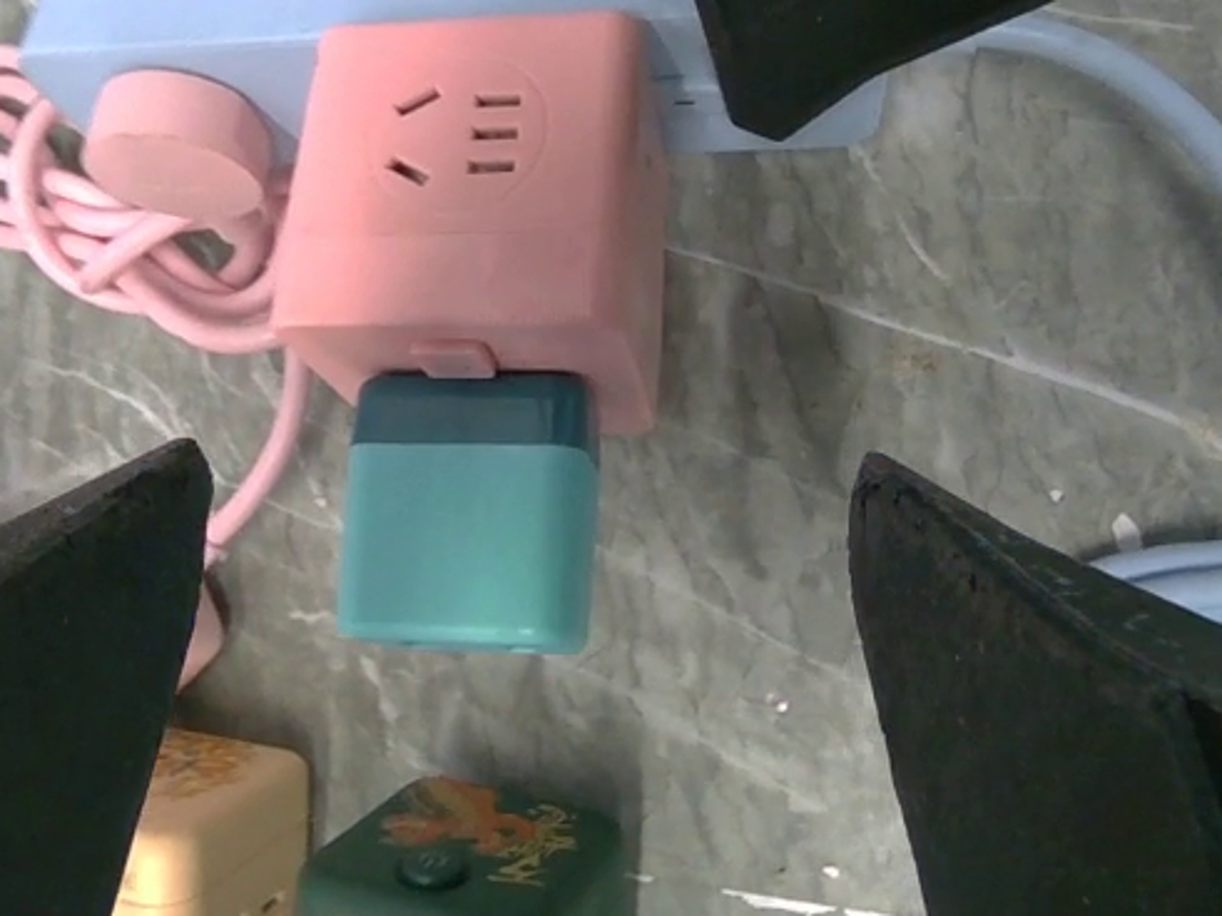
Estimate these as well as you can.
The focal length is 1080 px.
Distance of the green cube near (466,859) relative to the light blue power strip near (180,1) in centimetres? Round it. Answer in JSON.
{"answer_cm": 18}
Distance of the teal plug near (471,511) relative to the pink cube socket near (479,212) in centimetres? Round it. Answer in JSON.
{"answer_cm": 5}
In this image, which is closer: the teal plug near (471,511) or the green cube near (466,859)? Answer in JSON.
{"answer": "teal plug"}
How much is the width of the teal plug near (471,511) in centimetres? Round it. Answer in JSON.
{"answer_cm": 4}
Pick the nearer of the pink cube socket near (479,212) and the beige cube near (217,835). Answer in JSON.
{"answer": "pink cube socket"}
